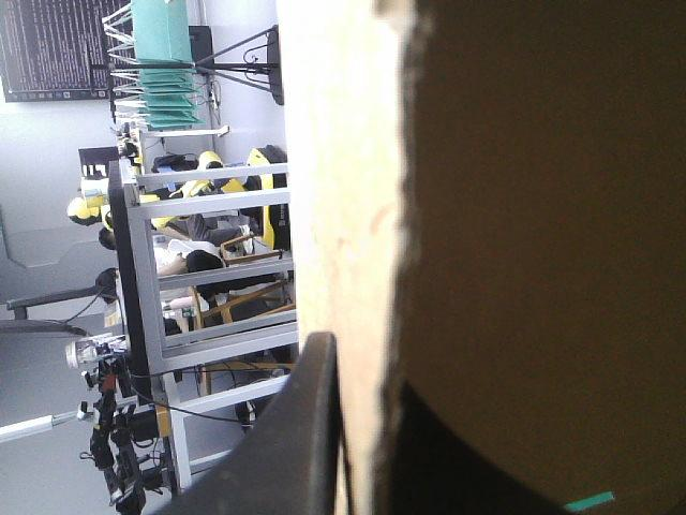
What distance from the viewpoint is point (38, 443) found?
10.162 ft

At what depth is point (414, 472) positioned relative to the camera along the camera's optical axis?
6.6 centimetres

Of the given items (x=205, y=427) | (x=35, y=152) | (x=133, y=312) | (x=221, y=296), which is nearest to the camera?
(x=133, y=312)

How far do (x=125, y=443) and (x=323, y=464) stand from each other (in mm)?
2112

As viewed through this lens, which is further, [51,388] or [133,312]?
[51,388]

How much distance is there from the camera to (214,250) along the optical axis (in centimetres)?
362.2

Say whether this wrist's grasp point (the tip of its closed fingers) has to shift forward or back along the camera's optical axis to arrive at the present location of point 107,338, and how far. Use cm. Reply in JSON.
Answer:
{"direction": "forward", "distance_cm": 169.8}

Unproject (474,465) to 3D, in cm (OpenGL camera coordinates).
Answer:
(1.7, -3.0, -6.8)

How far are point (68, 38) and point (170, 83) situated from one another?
2299 mm

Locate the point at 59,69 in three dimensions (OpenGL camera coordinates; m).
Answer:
(-2.561, 1.486, -4.911)

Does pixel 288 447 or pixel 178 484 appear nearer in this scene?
pixel 288 447

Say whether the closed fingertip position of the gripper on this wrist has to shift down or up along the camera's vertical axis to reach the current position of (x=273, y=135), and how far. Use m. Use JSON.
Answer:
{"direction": "up", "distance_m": 0.697}

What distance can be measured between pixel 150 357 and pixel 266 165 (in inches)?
57.73

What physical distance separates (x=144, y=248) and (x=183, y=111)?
5.880 ft

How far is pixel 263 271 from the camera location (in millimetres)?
3057

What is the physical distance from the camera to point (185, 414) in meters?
1.93

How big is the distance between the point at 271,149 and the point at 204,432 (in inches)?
75.30

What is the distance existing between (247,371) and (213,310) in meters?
0.67

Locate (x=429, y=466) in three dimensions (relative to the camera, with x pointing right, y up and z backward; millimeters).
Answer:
(11, -30, -68)

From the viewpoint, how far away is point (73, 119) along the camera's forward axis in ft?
16.33

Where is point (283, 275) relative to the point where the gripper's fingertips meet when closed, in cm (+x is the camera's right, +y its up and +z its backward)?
(-37.2, -26.3, -340.7)

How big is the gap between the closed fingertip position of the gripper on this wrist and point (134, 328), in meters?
1.85

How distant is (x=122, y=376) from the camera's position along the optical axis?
1888 mm

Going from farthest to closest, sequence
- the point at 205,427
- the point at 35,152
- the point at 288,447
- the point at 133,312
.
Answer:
the point at 35,152
the point at 205,427
the point at 133,312
the point at 288,447

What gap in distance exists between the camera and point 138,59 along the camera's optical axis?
320.4 cm

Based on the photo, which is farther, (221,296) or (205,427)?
(221,296)

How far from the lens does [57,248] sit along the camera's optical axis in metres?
5.04
